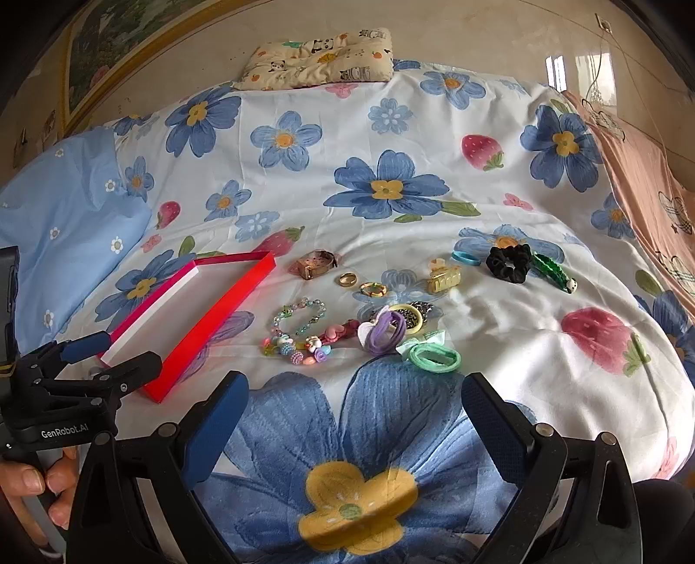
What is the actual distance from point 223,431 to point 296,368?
0.511 ft

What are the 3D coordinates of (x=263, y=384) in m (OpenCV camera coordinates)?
(-0.079, 0.078, 0.219)

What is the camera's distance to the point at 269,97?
527 millimetres

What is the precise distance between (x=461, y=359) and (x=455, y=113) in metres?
0.645

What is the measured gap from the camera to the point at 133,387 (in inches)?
4.36

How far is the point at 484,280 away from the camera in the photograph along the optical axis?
29.9cm

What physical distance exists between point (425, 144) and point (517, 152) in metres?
0.257

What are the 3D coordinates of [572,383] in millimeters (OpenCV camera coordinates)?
(188, 75, 161)

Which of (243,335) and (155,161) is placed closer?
(243,335)

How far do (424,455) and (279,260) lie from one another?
1.239ft

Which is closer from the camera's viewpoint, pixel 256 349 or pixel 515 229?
pixel 256 349

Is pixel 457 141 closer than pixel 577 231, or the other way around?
pixel 577 231

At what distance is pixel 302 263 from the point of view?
15.06 inches

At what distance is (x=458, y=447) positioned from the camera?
0.481 ft

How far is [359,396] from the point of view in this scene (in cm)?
19.3

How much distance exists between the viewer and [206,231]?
58.2 cm

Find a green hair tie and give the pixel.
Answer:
[434,358]

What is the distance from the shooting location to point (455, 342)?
23.5 cm
